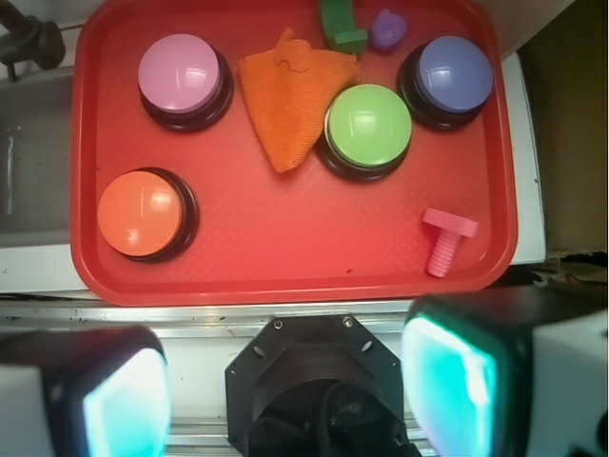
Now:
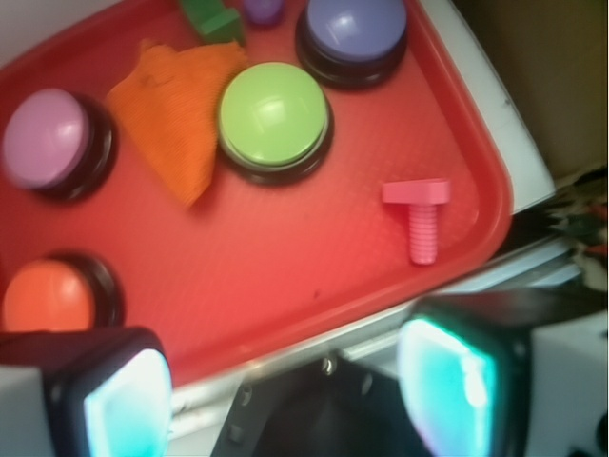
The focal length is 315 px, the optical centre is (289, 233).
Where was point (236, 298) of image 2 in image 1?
[287, 254]
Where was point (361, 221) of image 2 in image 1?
[399, 229]
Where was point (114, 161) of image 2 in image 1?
[224, 112]
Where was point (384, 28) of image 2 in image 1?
[471, 92]
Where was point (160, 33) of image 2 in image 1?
[294, 22]
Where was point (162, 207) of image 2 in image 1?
[252, 163]
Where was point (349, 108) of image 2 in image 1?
[422, 141]
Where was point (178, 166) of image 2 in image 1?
[282, 138]
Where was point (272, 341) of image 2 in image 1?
[308, 294]
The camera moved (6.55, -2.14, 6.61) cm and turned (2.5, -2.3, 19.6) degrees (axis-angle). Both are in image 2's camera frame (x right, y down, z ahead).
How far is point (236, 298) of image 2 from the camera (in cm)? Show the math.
Same point in image 1: (287, 254)
Lens distortion: small
Corrected for the turn = (287, 254) rotated by (-2.5, 2.3, -19.6) degrees = (309, 265)
Parallax in x = 309 - 236 = 73 px
Pixels from centre = 309 - 289 = 20 px
Depth = (focal length · move right - pixels from centre · move ahead) / parallax = (315 · 6.55 - 20 · 6.61) / 73 = (2063.25 - 132.2) / 73 = 1931.05 / 73 = 26.5 cm
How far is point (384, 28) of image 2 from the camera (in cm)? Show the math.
Same point in image 1: (471, 92)
Lens distortion: too large to triangulate
Estimated depth ≈ 24.5 cm
